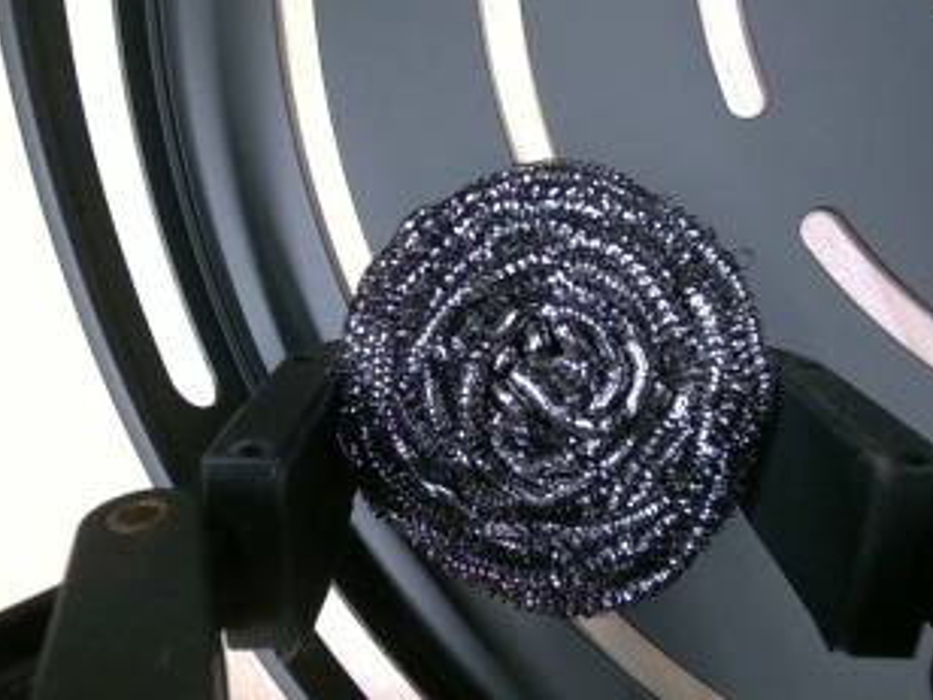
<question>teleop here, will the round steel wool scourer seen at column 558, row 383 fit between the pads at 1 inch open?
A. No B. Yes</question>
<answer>A.</answer>
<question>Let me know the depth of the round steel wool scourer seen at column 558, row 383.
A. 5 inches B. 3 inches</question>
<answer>B.</answer>
